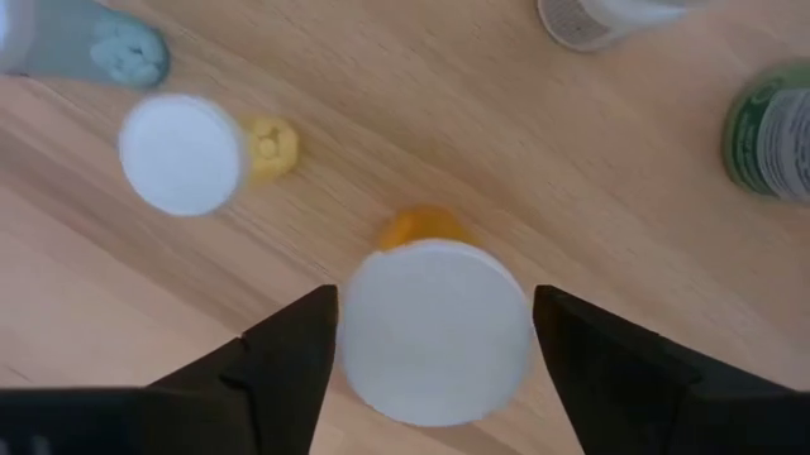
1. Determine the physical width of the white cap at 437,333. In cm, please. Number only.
4.5
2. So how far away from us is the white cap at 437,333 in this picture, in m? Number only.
0.093
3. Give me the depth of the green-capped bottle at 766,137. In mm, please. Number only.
127
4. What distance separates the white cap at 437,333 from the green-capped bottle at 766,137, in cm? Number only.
12.4
